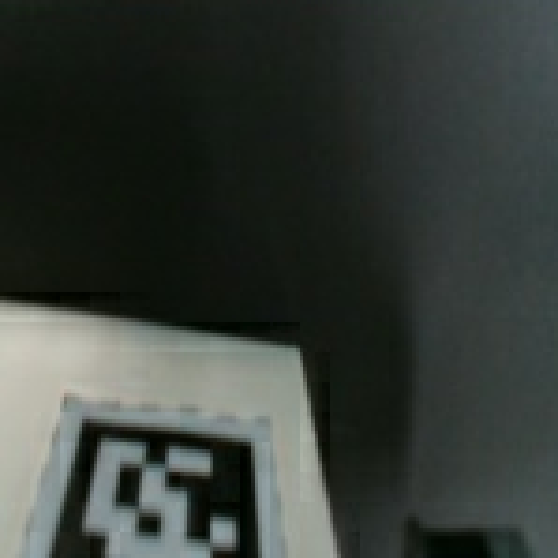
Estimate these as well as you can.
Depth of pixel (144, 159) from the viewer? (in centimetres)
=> Roughly 8.6 cm.
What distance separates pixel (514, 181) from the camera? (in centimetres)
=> I'd estimate 9.0 cm.
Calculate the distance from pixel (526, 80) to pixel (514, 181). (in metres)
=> Around 0.008 m.
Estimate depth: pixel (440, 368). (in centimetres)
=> The depth is 9.4 cm.
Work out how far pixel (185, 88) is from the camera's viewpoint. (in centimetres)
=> Roughly 8.5 cm.
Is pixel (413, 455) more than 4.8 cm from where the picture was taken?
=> yep
